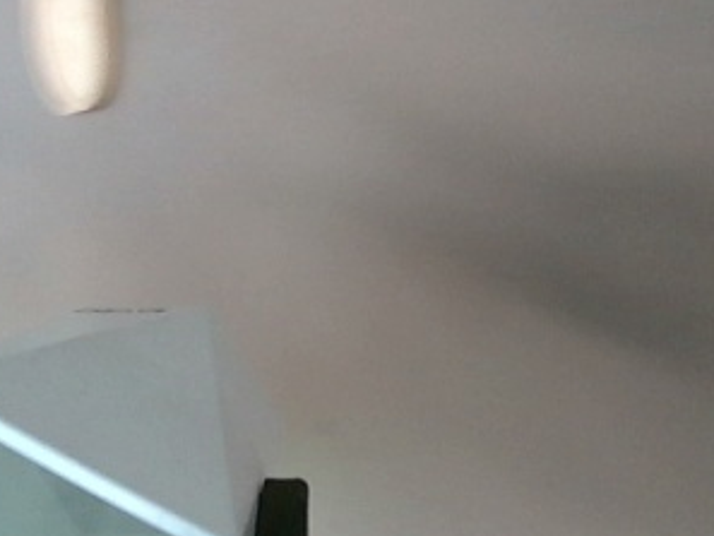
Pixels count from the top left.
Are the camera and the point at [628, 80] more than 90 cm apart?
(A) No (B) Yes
(A)

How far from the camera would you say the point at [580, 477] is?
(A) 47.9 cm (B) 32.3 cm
(A)

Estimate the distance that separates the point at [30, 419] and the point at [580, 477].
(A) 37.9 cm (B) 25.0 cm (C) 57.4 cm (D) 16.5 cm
(A)

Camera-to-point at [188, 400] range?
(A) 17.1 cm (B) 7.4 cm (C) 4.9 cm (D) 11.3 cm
(A)

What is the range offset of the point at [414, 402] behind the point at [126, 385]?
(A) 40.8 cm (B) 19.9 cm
(A)

